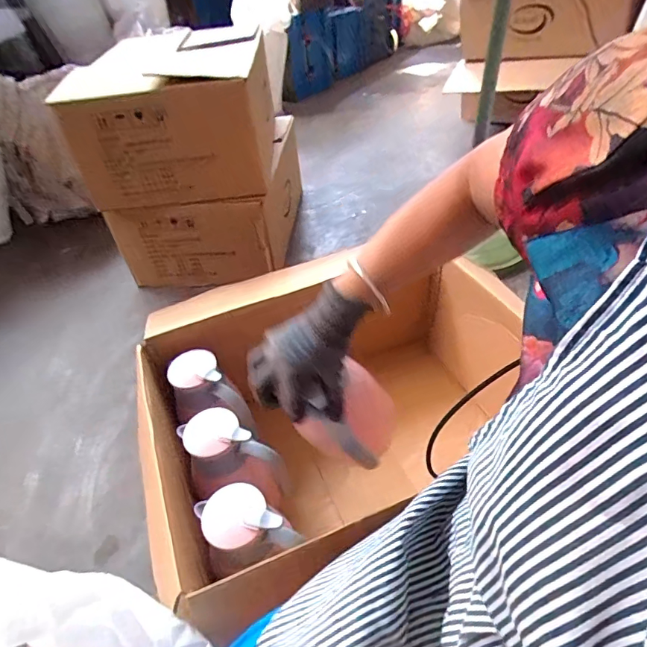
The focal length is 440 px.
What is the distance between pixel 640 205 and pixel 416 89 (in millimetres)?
2621

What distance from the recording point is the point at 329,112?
2.308 metres

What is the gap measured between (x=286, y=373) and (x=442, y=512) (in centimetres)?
21.3

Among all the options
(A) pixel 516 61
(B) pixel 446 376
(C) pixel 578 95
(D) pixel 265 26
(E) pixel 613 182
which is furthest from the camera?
(D) pixel 265 26

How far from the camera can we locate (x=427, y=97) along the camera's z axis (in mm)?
2374

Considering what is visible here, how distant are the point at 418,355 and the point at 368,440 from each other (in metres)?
0.329

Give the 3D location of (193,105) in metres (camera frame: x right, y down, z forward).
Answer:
(-0.306, -0.512, 1.042)

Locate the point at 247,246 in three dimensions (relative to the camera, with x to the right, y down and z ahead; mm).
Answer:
(-223, -226, 1297)

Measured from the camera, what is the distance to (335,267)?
1078 mm

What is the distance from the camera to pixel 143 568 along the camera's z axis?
2.702 ft

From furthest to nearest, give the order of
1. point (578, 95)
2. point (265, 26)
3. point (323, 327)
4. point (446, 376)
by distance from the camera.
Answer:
point (265, 26) → point (446, 376) → point (323, 327) → point (578, 95)

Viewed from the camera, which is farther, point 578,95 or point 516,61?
point 516,61

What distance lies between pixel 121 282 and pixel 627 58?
1.386m

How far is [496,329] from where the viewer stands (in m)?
0.941

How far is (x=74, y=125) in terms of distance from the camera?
3.496ft

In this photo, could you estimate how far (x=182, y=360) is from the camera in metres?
0.821

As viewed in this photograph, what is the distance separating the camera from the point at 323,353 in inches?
19.10

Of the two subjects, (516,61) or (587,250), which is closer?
(587,250)

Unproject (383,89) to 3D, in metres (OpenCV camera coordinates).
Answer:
(0.337, -1.315, 2.489)

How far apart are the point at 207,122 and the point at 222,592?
1013 millimetres

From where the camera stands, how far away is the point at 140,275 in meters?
1.370

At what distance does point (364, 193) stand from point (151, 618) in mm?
1490

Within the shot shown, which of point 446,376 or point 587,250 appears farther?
point 446,376
